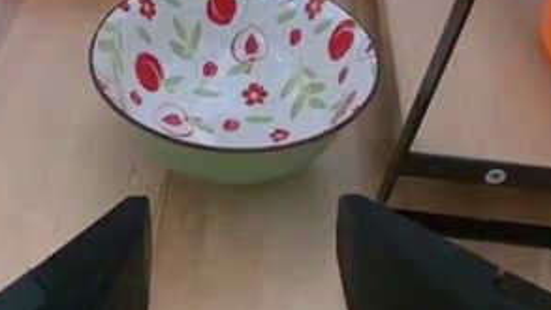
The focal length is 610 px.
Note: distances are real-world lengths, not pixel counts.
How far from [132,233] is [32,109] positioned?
0.233m

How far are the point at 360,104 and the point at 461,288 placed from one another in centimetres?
17.0

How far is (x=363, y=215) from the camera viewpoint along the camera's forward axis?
0.100 metres

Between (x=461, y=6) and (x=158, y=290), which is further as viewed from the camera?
(x=158, y=290)

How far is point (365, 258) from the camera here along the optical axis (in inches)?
3.77

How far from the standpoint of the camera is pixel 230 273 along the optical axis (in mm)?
245

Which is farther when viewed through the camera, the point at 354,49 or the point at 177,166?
the point at 354,49

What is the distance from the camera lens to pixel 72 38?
0.336 meters

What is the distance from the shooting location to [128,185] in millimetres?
268

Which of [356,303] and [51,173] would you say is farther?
[51,173]

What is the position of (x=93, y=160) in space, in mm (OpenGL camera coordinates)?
(-85, -3, -275)

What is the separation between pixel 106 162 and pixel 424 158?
139 mm

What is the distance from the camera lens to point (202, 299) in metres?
0.235

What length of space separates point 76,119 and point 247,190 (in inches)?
3.68

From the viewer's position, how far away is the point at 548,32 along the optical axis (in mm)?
281

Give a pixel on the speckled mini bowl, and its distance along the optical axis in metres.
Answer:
(236, 70), 0.306 metres

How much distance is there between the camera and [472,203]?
28.2cm

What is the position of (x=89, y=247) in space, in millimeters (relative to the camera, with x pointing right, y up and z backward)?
(-26, -13, -81)
